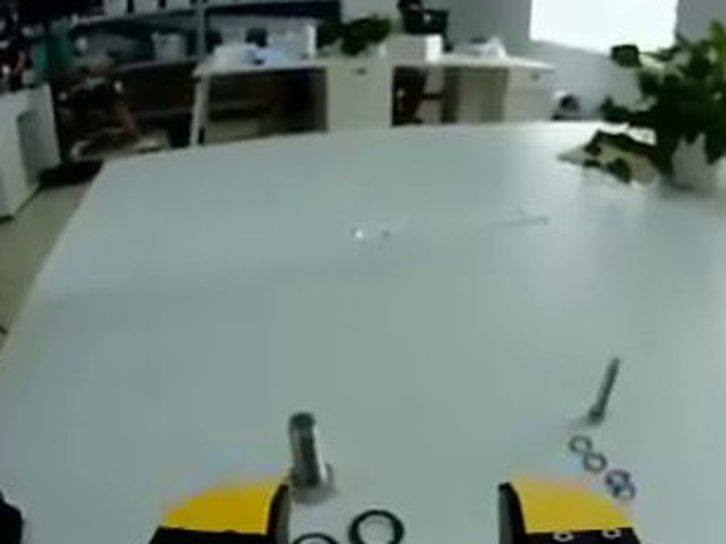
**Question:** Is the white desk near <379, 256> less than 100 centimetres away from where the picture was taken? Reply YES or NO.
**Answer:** YES.

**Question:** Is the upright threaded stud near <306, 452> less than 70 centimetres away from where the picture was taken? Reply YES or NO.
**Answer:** YES.

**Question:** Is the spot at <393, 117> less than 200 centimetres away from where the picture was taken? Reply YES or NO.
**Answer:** NO.

